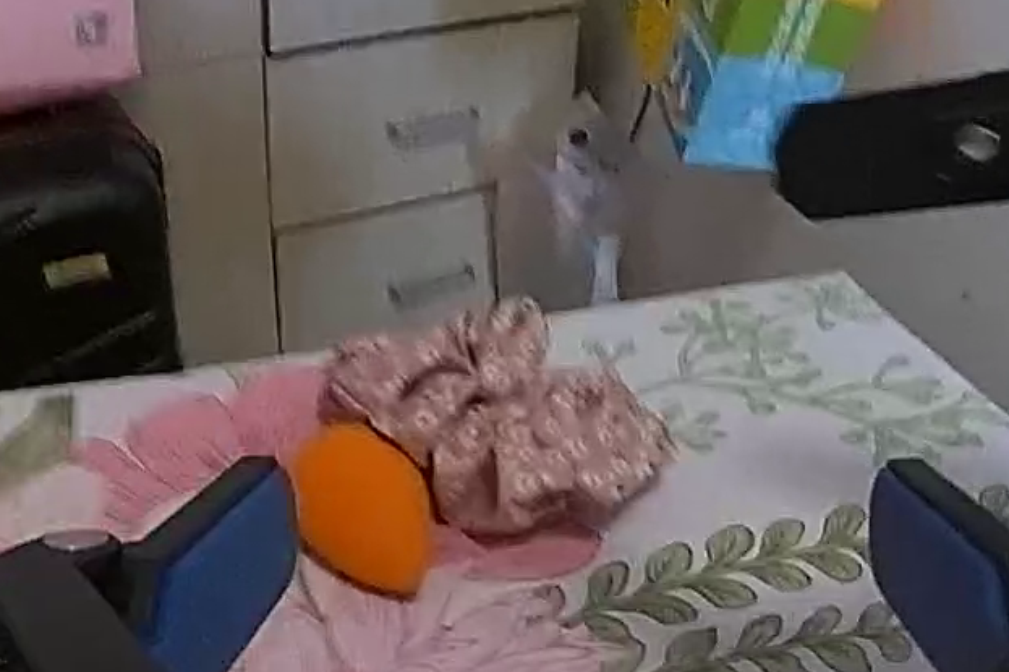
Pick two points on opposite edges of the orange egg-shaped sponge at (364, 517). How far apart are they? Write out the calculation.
True size ≈ 4.9 cm
Endpoints: (349, 422), (377, 592)
Size in the image = √((377 - 349)² + (592 - 422)²) = 172 px
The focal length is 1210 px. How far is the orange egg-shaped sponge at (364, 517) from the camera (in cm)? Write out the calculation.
Distance = focal length · true size / size in the image = 1210 · 4.9 / 172 = 34.5 cm
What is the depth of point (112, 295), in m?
0.84
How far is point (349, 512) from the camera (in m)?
0.33
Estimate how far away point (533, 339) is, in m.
0.38
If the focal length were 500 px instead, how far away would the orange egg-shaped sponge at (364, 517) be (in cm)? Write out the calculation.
Distance = focal length · true size / size in the image = 500 · 4.9 / 172 = 14.2 cm
